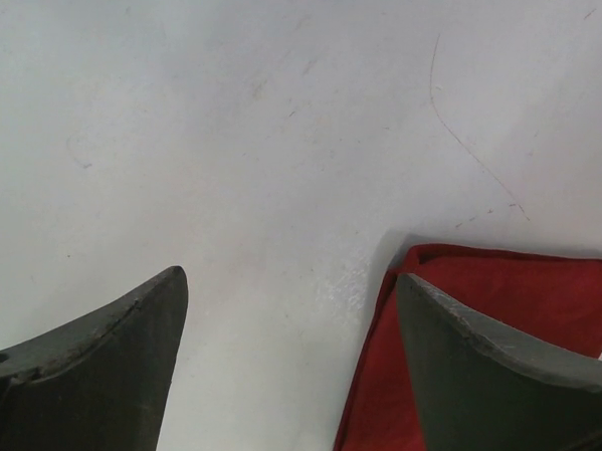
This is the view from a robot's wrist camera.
Prompt: Which is the more distant of the spot at (138, 282) and the spot at (392, 334)?
Response: the spot at (392, 334)

Prompt: How far back from the lens is the spot at (488, 25)?
Response: 0.250 meters

Prompt: distance from camera to the spot at (207, 128)?
Response: 0.220 meters

Prompt: depth from camera for the spot at (597, 247)
Response: 0.371 meters

